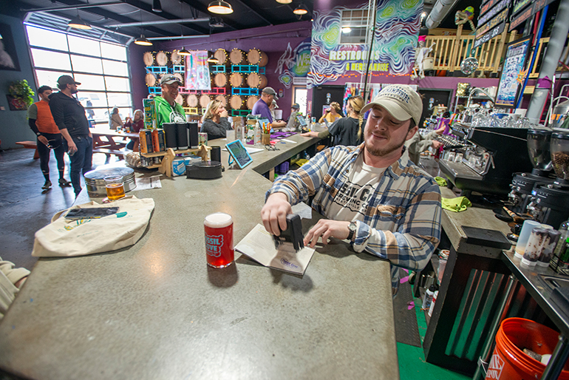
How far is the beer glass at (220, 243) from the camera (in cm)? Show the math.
Endpoints: (218, 212), (219, 268)
True size: about 20.7 cm
Size in pixels = sqrt((219 - 218)^2 + (268 - 212)^2) = 56 px
Focal length: about 260 px
Distance = focal length * true size / size in pixels = 260 * 20.7 / 56 = 96.1 cm
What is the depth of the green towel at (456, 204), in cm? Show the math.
Endpoints: (441, 206), (471, 204)
True size: about 23.5 cm
Size in pixels = sqrt((471 - 441)^2 + (206 - 204)^2) = 30 px
Distance = focal length * true size / size in pixels = 260 * 23.5 / 30 = 203.7 cm
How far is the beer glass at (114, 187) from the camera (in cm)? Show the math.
Endpoints: (112, 175), (117, 199)
True size: about 15.1 cm
Size in pixels = sqrt((117 - 112)^2 + (199 - 175)^2) = 25 px
Distance = focal length * true size / size in pixels = 260 * 15.1 / 25 = 157.0 cm
